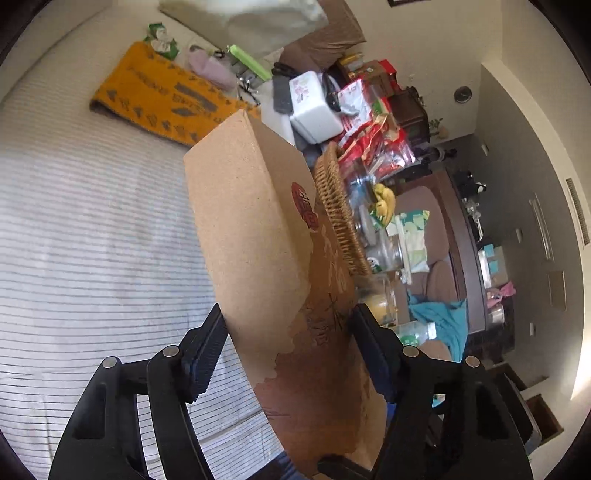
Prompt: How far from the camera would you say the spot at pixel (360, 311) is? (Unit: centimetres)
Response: approx. 10.4 cm

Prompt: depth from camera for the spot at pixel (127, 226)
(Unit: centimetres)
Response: approx. 13.4 cm

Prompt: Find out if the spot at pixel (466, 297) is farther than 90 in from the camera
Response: no

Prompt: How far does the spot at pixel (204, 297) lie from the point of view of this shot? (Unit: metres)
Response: approx. 0.178 m

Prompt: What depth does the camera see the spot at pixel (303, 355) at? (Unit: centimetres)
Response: approx. 8.7 cm

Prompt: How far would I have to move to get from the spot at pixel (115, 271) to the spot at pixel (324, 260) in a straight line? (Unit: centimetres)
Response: approx. 13.5 cm

